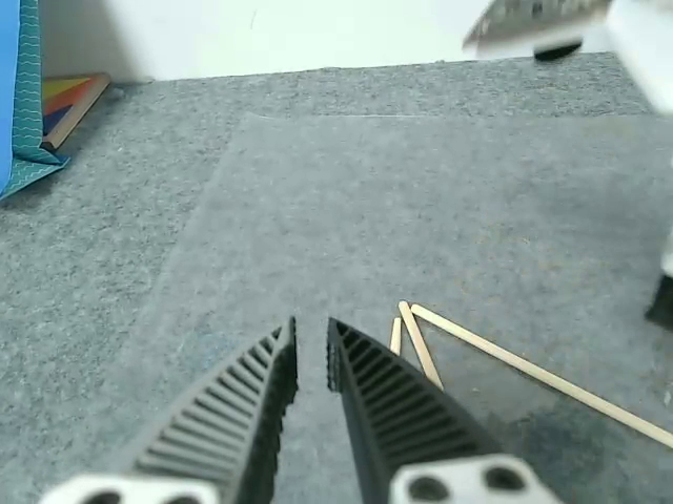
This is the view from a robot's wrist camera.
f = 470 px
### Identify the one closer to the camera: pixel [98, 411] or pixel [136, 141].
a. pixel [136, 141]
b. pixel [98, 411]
b.

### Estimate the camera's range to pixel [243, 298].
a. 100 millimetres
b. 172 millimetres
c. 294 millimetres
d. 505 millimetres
c.

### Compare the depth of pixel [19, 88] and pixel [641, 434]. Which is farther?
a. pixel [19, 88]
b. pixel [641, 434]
a.

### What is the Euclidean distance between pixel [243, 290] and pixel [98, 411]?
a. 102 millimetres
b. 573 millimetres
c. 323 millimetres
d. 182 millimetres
a.

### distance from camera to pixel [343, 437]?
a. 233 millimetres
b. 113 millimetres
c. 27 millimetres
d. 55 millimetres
a.

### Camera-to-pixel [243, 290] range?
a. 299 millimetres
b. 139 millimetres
a.

